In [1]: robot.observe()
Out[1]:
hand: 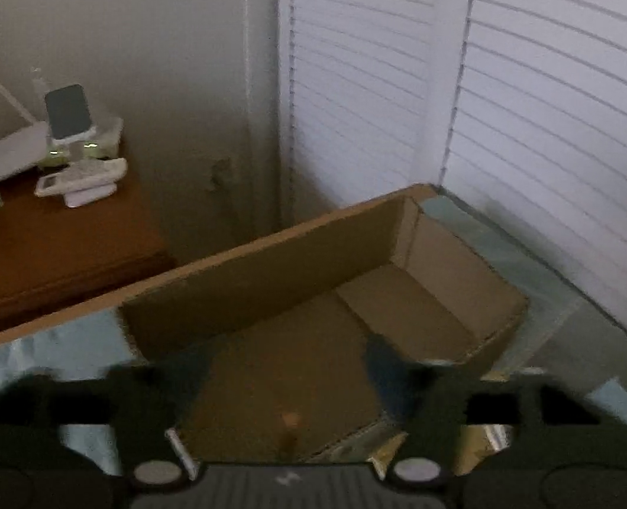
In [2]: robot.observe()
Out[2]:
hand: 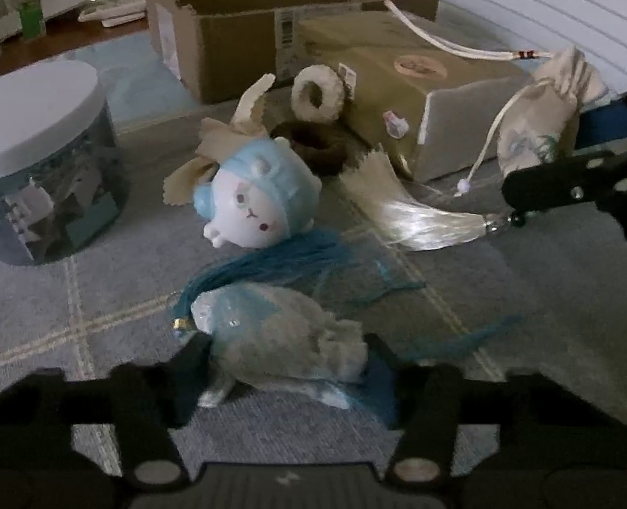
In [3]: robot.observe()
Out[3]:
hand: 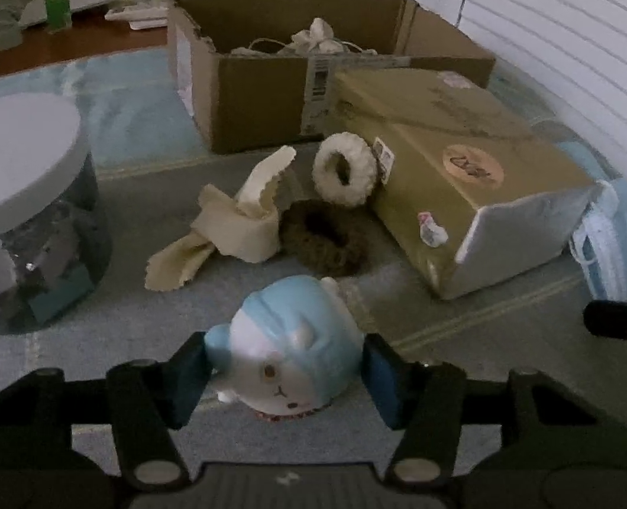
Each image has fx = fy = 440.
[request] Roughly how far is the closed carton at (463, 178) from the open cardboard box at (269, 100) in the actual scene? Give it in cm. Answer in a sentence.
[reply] I get 13.1cm.
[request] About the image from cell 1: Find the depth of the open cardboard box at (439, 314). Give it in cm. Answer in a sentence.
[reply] It's 33.2cm away.
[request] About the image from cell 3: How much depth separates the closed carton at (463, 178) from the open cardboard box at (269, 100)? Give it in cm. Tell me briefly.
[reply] Around 7.5cm deeper.
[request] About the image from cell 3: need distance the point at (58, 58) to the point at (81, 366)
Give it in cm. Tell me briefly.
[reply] 53.4cm
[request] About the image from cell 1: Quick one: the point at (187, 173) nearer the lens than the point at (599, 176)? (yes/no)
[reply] No
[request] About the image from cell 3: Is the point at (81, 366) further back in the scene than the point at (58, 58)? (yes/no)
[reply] No
